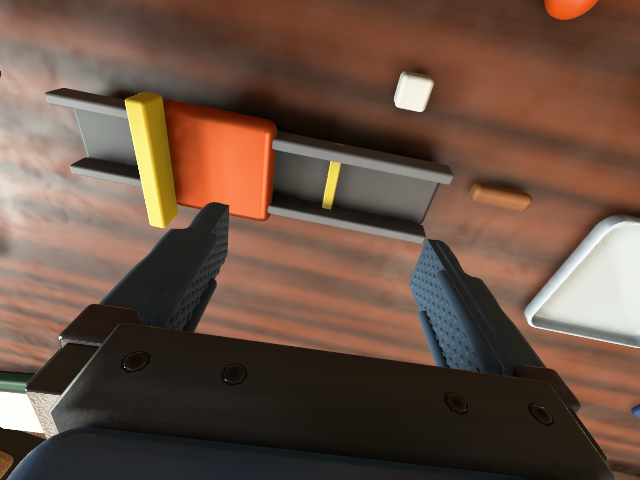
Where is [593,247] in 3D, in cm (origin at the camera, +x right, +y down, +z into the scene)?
(22.0, 0.6, 25.0)

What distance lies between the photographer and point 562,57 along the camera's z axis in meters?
0.191

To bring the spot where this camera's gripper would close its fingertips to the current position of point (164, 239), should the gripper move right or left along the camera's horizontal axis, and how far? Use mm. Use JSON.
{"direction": "left", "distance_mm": 57}

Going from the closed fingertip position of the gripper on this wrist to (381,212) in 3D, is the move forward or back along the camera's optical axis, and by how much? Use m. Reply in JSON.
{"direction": "forward", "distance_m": 0.097}

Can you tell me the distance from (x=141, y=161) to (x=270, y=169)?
0.269ft

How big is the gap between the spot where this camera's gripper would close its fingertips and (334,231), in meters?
0.134

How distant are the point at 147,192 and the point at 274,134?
96 millimetres

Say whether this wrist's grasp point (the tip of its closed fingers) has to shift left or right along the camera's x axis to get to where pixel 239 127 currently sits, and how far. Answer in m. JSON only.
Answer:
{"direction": "left", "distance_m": 0.055}

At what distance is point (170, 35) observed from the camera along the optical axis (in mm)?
208

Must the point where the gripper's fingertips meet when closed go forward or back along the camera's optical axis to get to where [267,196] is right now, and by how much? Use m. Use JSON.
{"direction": "forward", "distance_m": 0.079}

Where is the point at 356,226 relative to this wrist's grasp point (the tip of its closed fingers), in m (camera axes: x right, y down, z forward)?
(0.026, -0.014, 0.086)

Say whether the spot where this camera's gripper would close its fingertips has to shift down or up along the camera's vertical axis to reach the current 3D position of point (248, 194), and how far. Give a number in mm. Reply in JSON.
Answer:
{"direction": "up", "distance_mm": 37}

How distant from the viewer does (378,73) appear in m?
0.207

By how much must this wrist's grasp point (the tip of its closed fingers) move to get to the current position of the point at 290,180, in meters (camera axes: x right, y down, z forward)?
(-0.026, -0.050, 0.090)

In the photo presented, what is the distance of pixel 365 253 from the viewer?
29.7cm

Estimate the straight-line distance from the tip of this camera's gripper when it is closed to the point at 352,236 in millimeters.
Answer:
137

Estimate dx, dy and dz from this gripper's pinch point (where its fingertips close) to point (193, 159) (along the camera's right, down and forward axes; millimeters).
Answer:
(-92, -60, 65)

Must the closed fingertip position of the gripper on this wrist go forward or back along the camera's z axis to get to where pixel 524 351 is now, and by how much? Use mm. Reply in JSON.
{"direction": "back", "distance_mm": 62}

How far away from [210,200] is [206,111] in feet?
0.213

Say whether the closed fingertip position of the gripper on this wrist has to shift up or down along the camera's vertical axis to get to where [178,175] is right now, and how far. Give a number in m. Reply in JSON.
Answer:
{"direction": "up", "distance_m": 0.051}
